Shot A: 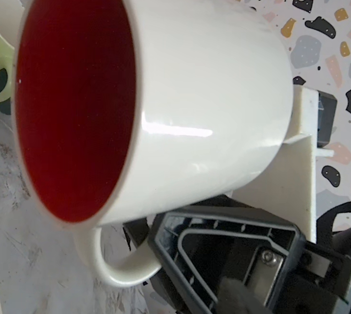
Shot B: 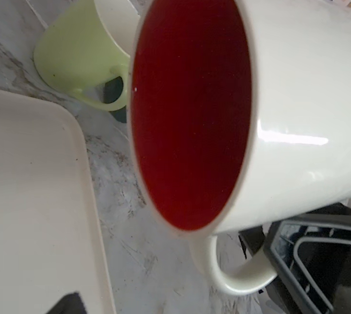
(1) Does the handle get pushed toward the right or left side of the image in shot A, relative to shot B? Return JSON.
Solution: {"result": "left"}
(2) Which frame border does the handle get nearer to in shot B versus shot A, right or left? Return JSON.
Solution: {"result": "right"}
